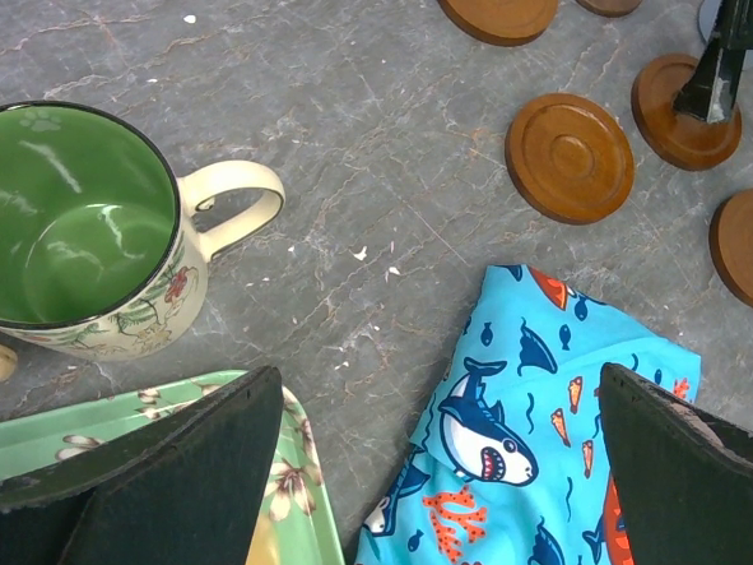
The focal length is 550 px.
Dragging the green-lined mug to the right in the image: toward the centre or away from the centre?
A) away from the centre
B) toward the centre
B
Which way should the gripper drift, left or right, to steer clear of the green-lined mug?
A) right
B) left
A
